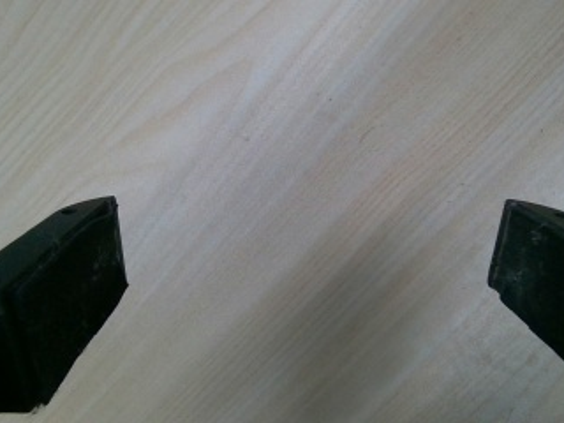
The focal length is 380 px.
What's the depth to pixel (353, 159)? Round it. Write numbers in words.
fifteen centimetres

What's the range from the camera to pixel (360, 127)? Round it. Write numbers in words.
fifteen centimetres

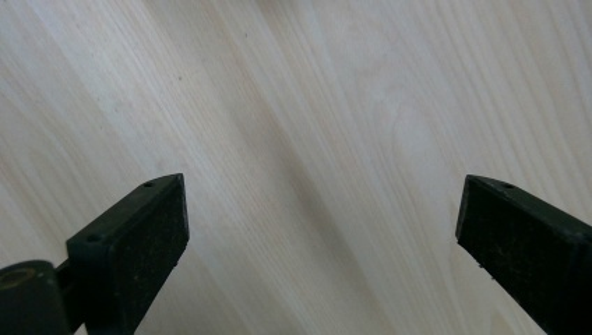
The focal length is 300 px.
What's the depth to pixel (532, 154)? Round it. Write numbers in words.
nineteen centimetres

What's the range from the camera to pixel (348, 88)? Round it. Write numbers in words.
seventeen centimetres

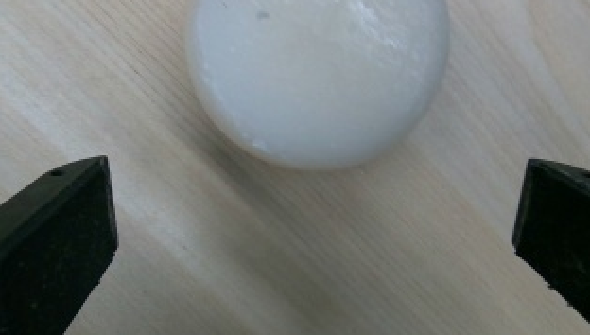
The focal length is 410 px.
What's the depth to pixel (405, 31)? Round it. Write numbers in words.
nine centimetres

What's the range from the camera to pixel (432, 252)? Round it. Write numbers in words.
fourteen centimetres

